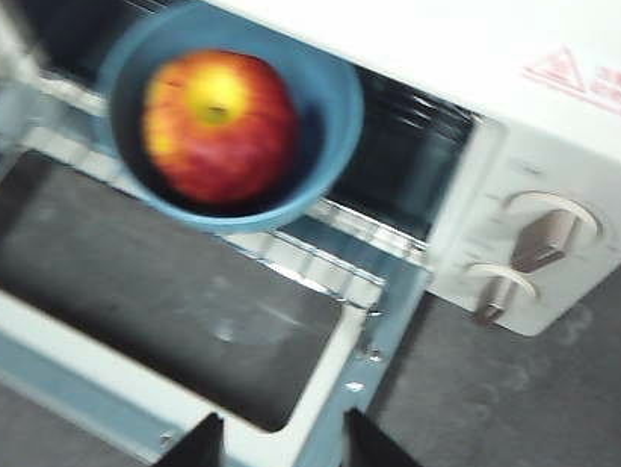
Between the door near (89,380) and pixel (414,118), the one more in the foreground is the door near (89,380).
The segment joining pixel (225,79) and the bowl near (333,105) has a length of 5.1 cm.
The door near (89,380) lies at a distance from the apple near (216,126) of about 15.9 cm.
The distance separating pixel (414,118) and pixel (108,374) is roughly 24.3 cm.
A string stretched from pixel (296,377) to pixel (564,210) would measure 19.9 cm.
